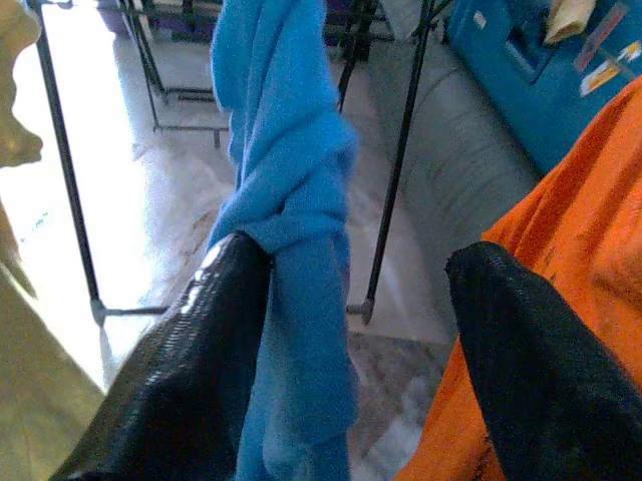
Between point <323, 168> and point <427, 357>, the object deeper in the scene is point <427, 357>.
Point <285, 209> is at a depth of 9.6 cm.
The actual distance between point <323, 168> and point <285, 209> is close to 1.4 cm.
